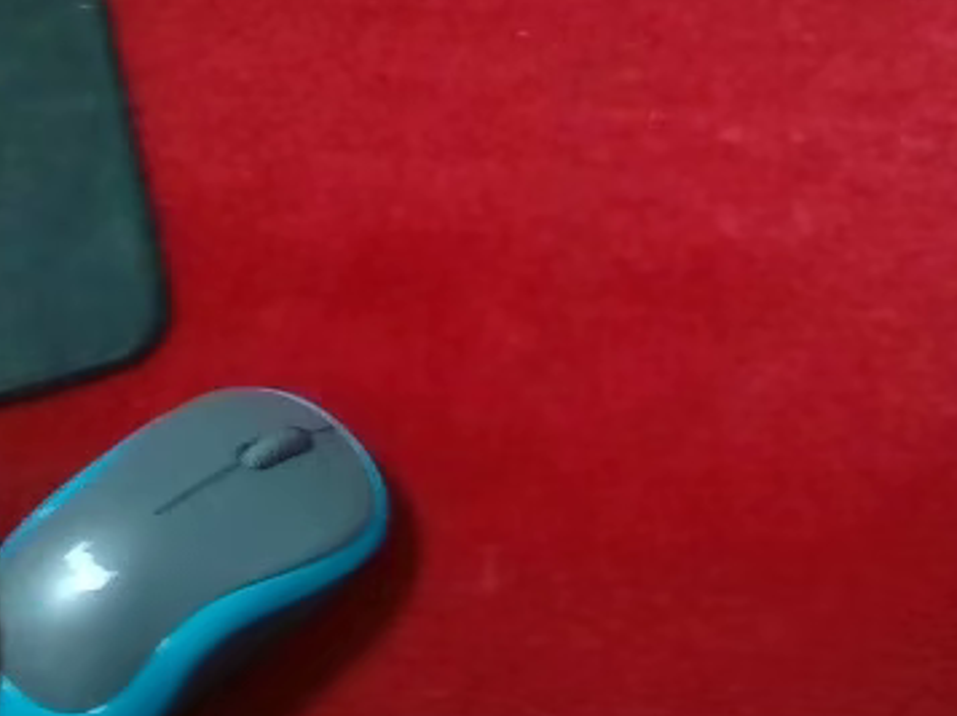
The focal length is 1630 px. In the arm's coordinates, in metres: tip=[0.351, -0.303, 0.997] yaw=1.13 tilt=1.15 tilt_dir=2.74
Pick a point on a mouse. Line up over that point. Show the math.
Mouse: pixel (210, 529)
Spot straight below the gripper: below the picture
Offset right in the picture ≈ -0.090 m
Offset up in the picture ≈ 0.120 m
Picture right, in the arm's axes = (cos(yaw), sin(yaw)) = (cos(1.13), sin(1.13)) = (0.427, 0.904)
Picture up, in the arm's axes = (-sin(yaw), cos(yaw)) = (-0.904, 0.427)
Move = offset right × picture right + offset up × picture up = -0.090 × (0.427, 0.904) + 0.120 × (-0.904, 0.427) = (-0.147, -0.030) m
New position = tip + move = (0.351, -0.303) + (-0.147, -0.030) = (0.204, -0.333) m
Distance to move = √((-0.147)² + (-0.030)²) = 0.150 m
Already lined up (within 0.02 m)? 0.150 ≥ 0.02, so no
